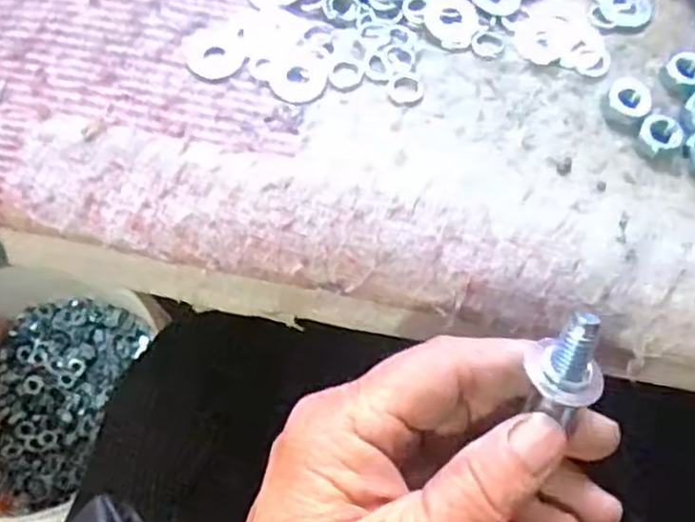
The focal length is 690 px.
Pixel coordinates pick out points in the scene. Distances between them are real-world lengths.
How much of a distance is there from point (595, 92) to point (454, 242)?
91mm

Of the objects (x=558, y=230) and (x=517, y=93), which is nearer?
(x=558, y=230)

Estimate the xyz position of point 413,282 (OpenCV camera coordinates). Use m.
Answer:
(0.023, 0.007, 0.238)

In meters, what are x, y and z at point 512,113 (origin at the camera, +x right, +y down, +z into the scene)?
(0.064, -0.057, 0.268)

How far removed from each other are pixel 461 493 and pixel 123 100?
0.182m

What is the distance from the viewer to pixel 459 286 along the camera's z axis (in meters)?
0.238

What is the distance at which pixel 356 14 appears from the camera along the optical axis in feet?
0.929

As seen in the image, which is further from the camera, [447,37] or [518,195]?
[447,37]

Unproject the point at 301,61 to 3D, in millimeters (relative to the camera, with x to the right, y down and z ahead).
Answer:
(-18, -79, 273)

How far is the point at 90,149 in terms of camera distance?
0.806ft

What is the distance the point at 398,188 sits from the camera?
24.6 centimetres

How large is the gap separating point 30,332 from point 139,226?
45.0 centimetres

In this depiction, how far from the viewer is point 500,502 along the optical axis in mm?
174

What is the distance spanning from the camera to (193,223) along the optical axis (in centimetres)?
24.2

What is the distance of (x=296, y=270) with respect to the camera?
24.0cm

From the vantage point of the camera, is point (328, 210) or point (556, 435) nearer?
point (556, 435)

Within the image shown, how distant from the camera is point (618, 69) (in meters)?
0.279

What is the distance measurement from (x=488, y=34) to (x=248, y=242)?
5.20 inches

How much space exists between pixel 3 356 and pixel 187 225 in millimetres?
466

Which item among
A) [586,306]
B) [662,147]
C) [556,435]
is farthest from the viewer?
[662,147]

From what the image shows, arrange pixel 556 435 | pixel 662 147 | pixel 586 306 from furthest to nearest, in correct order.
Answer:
pixel 662 147
pixel 586 306
pixel 556 435

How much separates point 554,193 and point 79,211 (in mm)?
169

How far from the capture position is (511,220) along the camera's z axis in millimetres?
244
